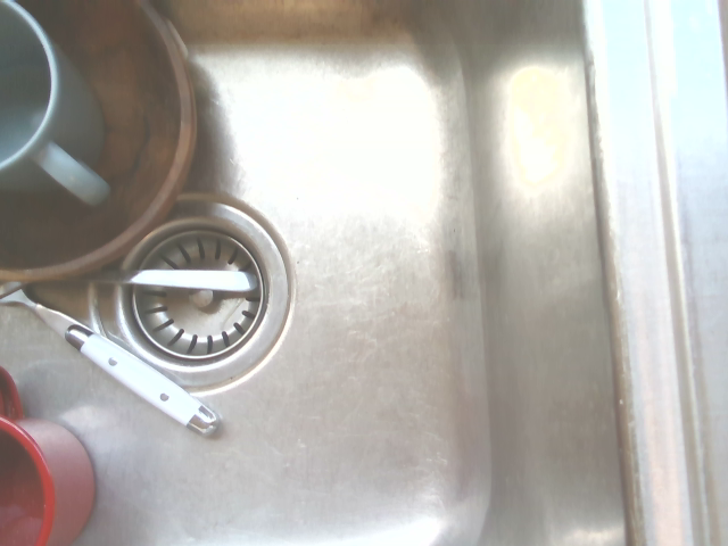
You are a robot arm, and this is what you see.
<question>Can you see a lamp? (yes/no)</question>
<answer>no</answer>
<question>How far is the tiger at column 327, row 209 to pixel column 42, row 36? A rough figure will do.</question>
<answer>no tiger visible</answer>
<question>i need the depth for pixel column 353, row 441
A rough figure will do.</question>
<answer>16 in</answer>
